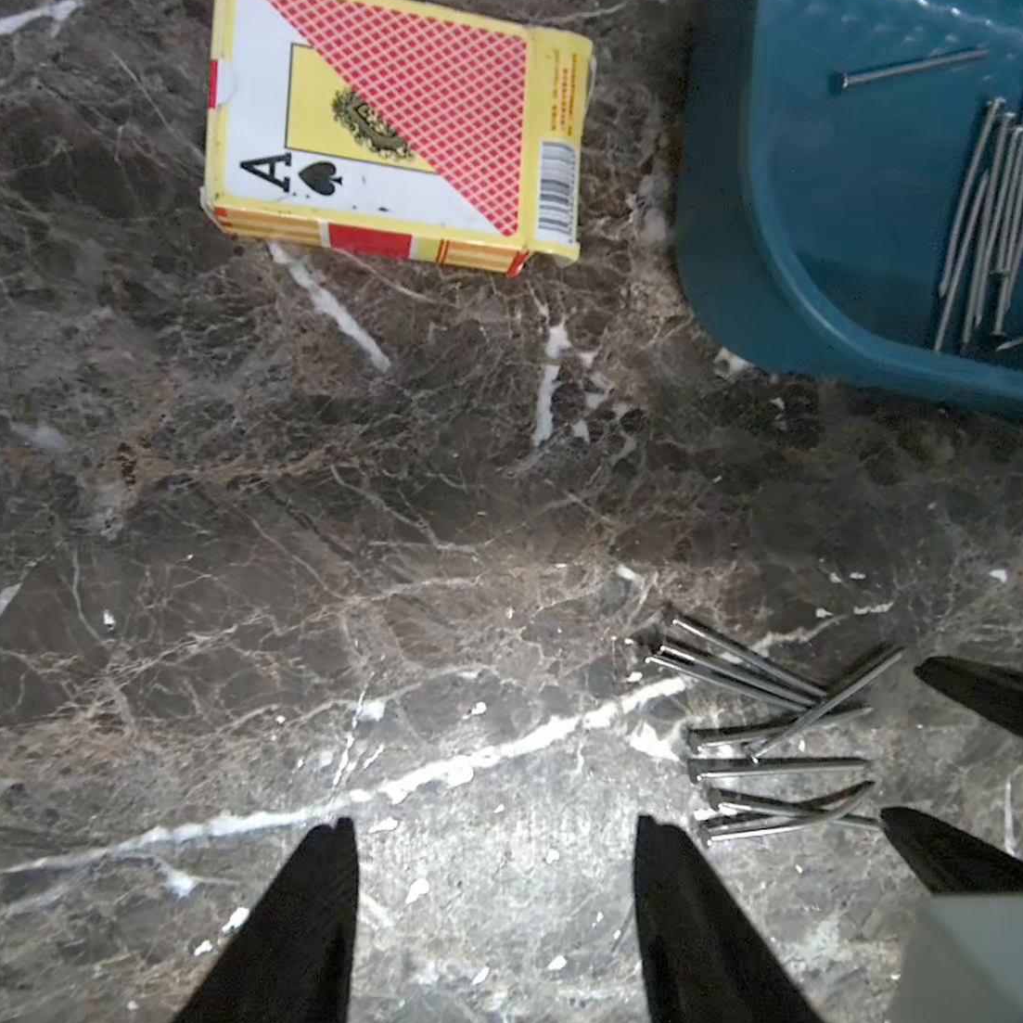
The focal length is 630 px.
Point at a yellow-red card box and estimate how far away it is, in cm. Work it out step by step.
Location: (395, 112)
Edges: (207, 94), (580, 145)
Size in the image = sqrt((580 - 207)^2 + (145 - 94)^2) = 376 px
Real size ≈ 10.6 cm
Depth = focal length * real size / size in the image = 630 * 10.6 / 376 = 17.8 cm
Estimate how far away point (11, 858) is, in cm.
17.6
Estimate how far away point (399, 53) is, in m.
0.182
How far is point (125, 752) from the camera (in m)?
0.182
